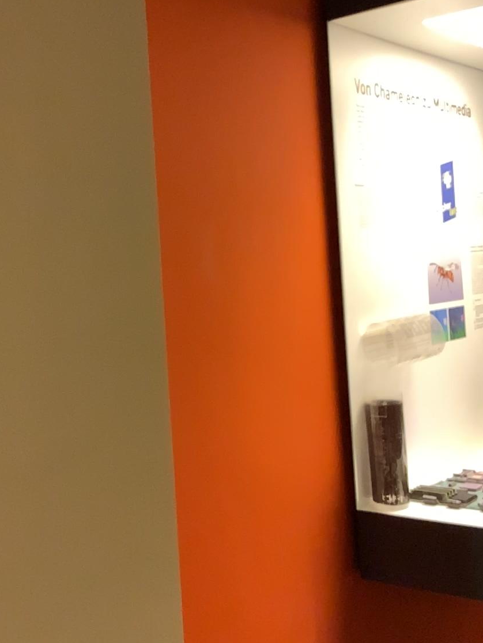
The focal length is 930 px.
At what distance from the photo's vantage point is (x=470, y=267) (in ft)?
8.54

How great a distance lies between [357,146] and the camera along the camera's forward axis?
2.12 metres

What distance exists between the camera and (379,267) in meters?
2.19

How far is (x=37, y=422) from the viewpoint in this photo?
4.08ft

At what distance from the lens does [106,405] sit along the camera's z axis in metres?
1.35

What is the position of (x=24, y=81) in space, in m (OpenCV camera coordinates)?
(-0.29, -0.32, 1.22)

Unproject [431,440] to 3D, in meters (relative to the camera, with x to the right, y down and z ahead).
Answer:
(0.48, 0.30, 2.40)

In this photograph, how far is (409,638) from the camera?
2.33 metres

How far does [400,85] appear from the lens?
90.9 inches

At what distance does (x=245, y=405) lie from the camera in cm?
181

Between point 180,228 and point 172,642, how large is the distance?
70 cm

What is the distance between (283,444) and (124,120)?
81 cm

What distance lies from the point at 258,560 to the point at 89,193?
865 mm

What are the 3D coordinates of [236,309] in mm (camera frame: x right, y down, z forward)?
(-10, -22, 1798)

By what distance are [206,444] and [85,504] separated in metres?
0.44

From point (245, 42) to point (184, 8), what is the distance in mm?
189

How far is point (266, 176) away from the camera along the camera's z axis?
1884mm
